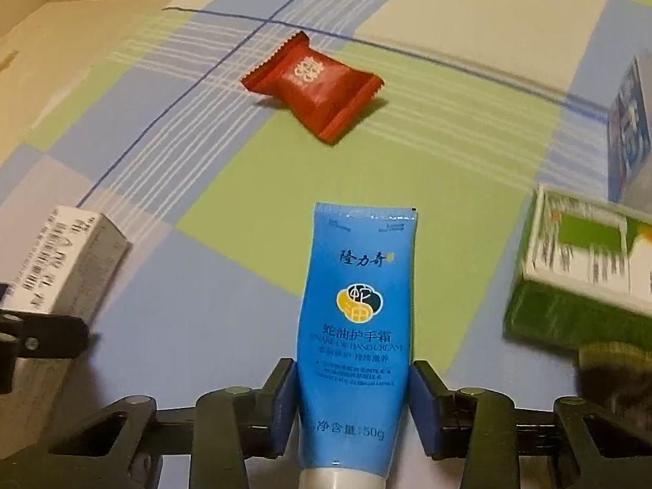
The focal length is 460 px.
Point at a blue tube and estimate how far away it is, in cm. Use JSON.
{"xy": [355, 328], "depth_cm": 14.5}
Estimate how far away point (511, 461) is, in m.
0.069
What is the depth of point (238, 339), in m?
0.182
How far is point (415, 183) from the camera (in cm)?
21.4
